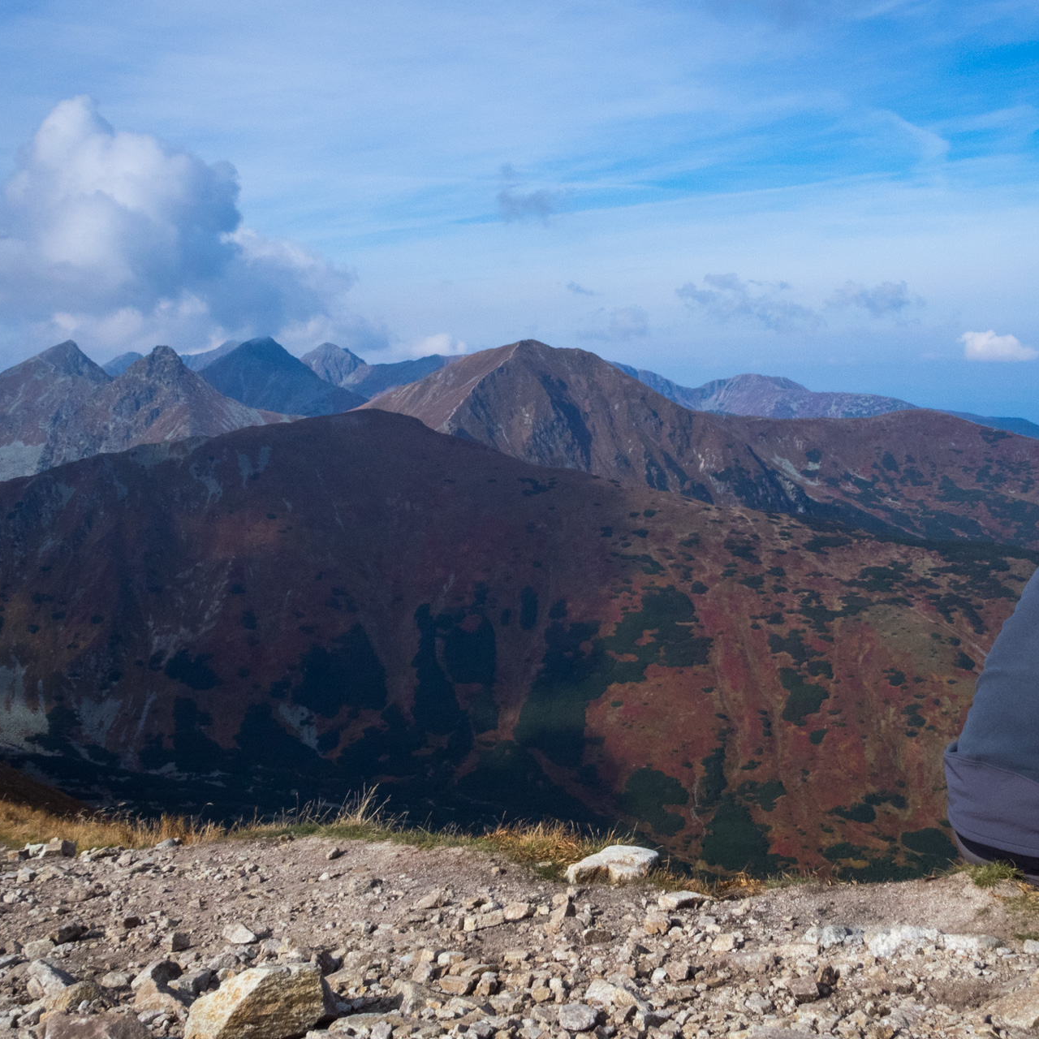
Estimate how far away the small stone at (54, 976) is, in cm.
559.4
